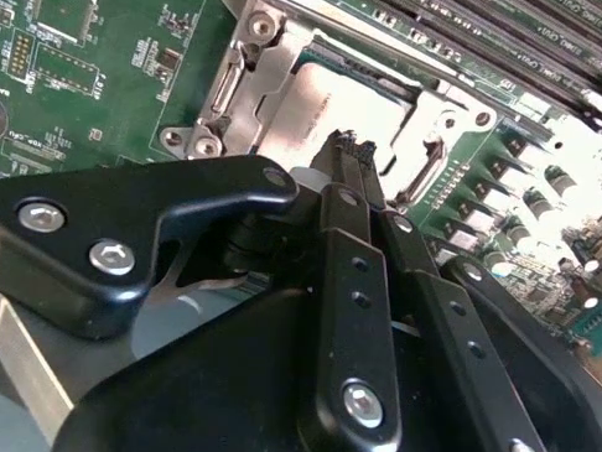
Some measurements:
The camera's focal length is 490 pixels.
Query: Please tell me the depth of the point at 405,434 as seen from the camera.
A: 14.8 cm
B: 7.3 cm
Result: B
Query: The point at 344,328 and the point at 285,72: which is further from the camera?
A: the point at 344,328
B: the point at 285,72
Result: B
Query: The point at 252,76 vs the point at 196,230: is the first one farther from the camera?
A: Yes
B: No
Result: A
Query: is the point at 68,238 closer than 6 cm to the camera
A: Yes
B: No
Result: B
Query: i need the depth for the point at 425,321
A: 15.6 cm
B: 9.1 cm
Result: B
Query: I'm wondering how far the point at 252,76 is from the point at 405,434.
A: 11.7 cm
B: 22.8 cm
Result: A
